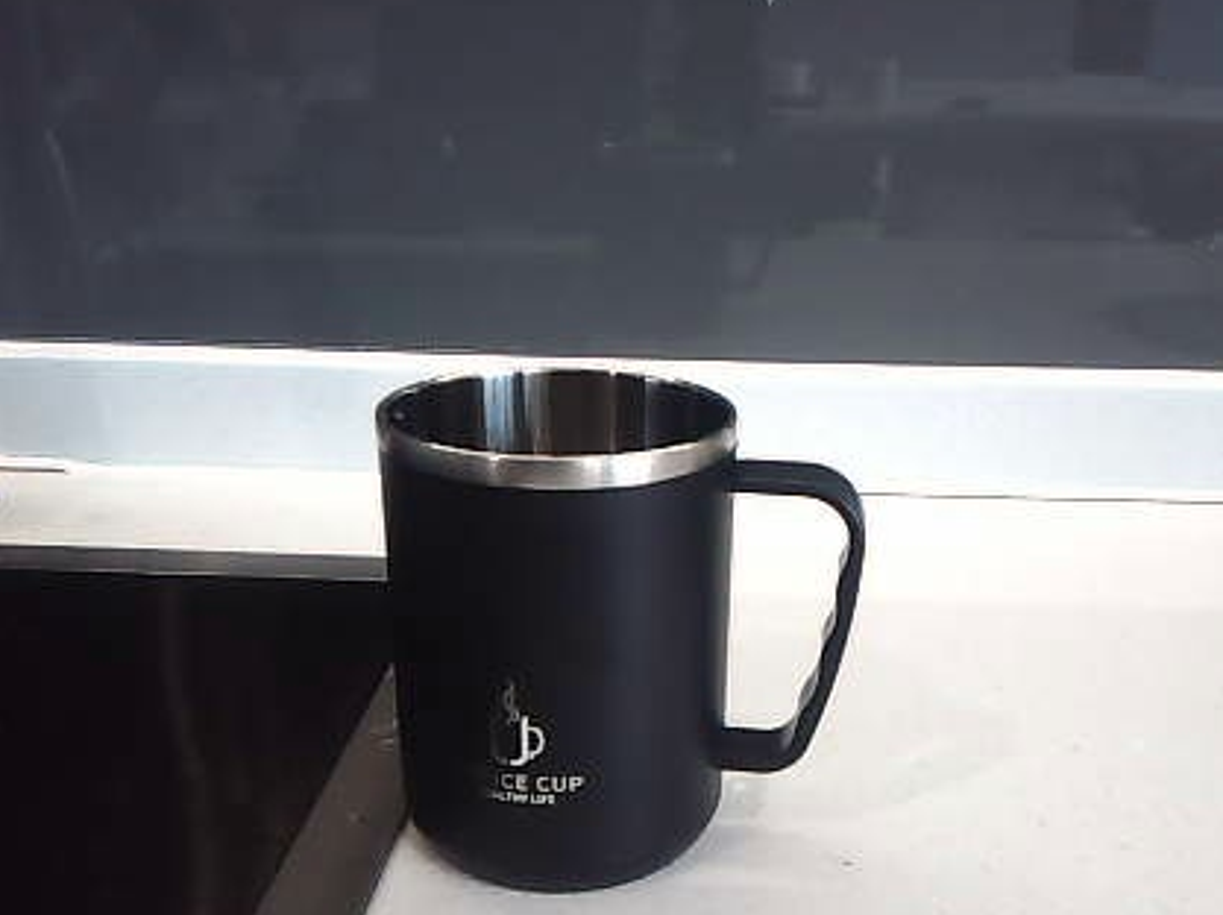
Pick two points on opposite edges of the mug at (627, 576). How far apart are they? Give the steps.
True size ≈ 12.6 cm
Endpoints: (614, 372), (648, 872)
Size in pixels = sqrt((648 - 614)^2 + (872 - 372)^2) = 501 px
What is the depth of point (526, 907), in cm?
31.5
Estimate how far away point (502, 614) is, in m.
0.289
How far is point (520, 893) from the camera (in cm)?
32.1
